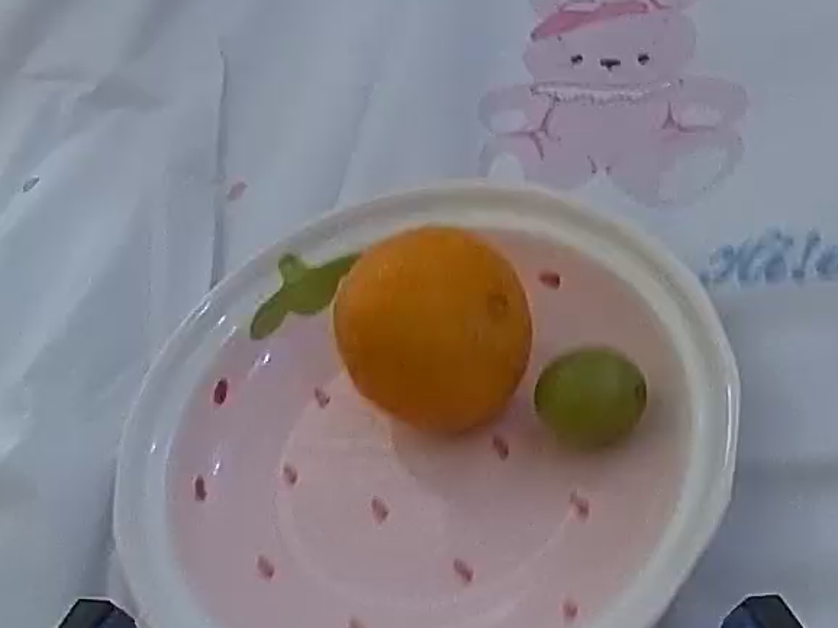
Between the green fruit at (589, 395) and the orange at (428, 309), the tinier object in reality is the green fruit.
In this photo, the way the green fruit at (589, 395) must go, left or right, to reach the pink strawberry-pattern plate at (363, 577) is left.
Since the orange at (428, 309) won't move, the green fruit at (589, 395) must go to the left in the image to meet it.
Considering only the image's vertical axis, the way the pink strawberry-pattern plate at (363, 577) lies from the green fruit at (589, 395) is down.
